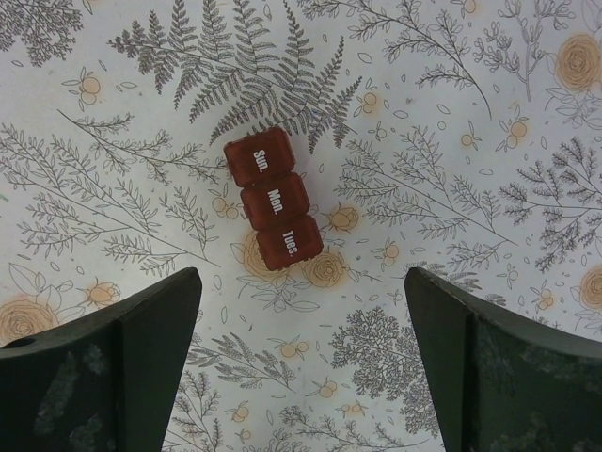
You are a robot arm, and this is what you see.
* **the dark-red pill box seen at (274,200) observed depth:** 23.0 centimetres
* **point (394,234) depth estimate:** 27.2 centimetres
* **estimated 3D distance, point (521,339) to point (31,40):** 28.3 centimetres
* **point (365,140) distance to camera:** 25.6 centimetres
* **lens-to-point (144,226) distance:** 24.4 centimetres
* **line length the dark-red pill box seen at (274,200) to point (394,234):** 9.8 centimetres
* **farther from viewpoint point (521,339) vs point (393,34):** Point (393,34)
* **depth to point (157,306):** 10.8 centimetres
